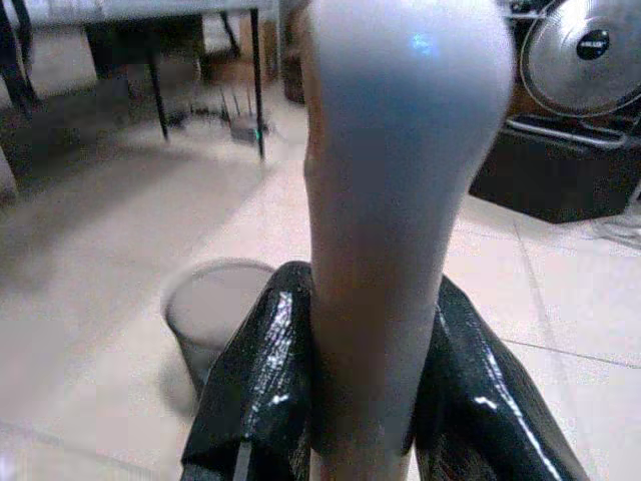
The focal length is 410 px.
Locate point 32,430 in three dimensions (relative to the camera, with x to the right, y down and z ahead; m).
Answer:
(-0.554, 0.363, 0.780)

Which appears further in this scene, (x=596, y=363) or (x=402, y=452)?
(x=596, y=363)

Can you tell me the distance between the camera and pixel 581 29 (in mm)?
1266

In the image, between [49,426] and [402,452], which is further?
[49,426]

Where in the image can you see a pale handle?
(397,199)

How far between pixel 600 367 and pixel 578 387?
0.305 ft

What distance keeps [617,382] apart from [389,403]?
1.07 meters

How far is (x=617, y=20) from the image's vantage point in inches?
47.95

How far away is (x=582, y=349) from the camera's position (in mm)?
950

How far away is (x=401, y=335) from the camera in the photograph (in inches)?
2.23

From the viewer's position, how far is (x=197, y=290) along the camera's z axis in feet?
2.59

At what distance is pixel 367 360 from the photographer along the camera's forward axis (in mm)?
58

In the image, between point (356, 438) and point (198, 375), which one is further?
point (198, 375)

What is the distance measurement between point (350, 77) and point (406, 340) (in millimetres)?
40

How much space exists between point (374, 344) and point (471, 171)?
36 mm

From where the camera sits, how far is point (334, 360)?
0.200 feet

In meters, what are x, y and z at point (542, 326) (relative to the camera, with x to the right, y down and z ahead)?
(0.547, 0.213, 1.007)

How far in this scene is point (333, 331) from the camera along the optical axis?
5.9 centimetres
